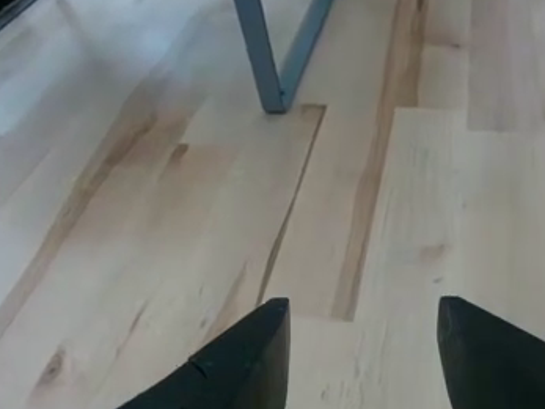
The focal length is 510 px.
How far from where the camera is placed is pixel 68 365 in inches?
9.12

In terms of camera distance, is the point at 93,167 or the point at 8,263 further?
the point at 93,167

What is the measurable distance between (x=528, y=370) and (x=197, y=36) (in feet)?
1.330

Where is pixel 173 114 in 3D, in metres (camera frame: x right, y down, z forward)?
(-0.066, -0.061, 0.356)

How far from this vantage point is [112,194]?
1.014 ft

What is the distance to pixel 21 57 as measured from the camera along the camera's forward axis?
1.491ft

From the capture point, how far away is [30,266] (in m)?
0.280

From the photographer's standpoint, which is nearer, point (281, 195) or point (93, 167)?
point (281, 195)

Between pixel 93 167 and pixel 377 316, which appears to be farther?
pixel 93 167

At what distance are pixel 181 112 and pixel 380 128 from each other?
137mm

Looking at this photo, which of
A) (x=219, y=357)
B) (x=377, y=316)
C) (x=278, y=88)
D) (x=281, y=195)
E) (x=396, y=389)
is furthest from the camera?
(x=278, y=88)

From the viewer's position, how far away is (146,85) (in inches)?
15.24

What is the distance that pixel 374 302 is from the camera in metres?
0.224

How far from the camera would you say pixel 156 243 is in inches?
10.81

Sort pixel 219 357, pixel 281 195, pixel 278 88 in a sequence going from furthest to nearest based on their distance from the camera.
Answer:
pixel 278 88 → pixel 281 195 → pixel 219 357

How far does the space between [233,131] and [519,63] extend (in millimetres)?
194

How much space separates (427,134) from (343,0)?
0.190 metres

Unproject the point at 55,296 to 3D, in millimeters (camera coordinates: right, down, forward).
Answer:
(-107, 46, 261)

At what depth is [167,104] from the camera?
36.5 cm

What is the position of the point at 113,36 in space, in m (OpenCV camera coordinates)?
(-0.133, -0.142, 0.452)

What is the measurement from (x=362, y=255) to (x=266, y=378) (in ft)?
0.562

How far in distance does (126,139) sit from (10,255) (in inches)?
4.02

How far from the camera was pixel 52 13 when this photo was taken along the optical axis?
1.674ft
